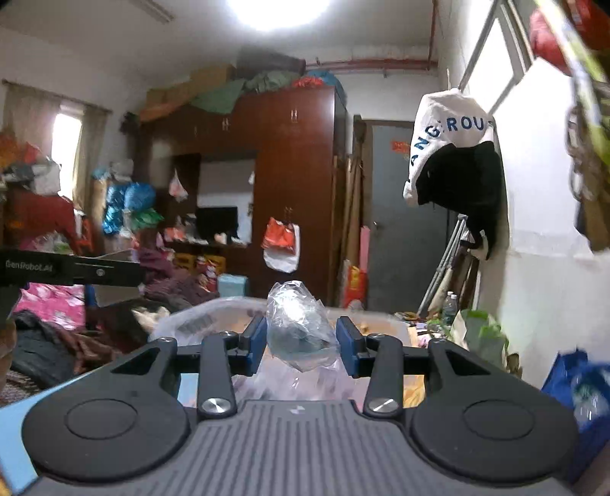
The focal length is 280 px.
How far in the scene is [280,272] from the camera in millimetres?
2610

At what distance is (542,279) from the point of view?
26.42 inches

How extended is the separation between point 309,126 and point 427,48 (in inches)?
67.50

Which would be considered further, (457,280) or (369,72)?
(369,72)

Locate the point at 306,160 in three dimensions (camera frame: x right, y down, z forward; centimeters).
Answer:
(3.5, -84.4, 247.9)

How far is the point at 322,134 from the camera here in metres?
2.414

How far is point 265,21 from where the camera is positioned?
88.69 inches

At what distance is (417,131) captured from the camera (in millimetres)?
1181

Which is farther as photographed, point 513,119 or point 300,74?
point 300,74

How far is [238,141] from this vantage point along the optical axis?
267.4 centimetres

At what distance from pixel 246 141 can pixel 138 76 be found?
7.766ft

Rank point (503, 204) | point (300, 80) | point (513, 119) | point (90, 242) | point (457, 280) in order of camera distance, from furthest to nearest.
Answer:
point (90, 242)
point (300, 80)
point (457, 280)
point (503, 204)
point (513, 119)

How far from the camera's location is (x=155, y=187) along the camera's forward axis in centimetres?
309.3

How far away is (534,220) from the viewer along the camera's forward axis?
0.755 metres

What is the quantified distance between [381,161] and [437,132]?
4.922 ft

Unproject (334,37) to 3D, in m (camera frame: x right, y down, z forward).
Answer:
(0.357, -2.405, 2.479)

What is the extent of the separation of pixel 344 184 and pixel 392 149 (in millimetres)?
590
